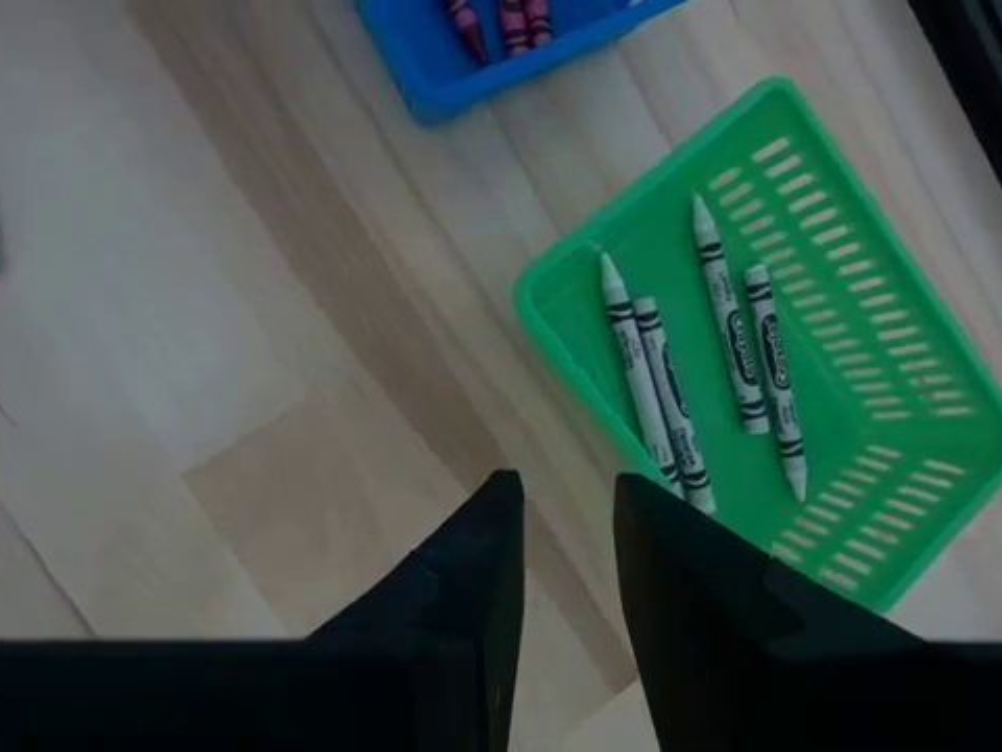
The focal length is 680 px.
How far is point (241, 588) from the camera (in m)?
0.219
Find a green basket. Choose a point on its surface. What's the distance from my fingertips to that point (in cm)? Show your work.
Where the fingertips would meet: pixel (575, 496), depth ≈ 10.9 cm
Green basket: pixel (881, 356), depth ≈ 24.4 cm
Forward = object depth - fingertip depth = 24.4 - 10.9 = 13.5 cm
Right of the fingertips ≈ 12.4 cm
Down from the fingertips ≈ -2.7 cm
Total distance = √(forward² + right² + down²) = √(13.5² + 12.4² + (-2.7)²) = 18.5 cm
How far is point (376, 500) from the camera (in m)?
0.230
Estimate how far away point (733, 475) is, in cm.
25.7
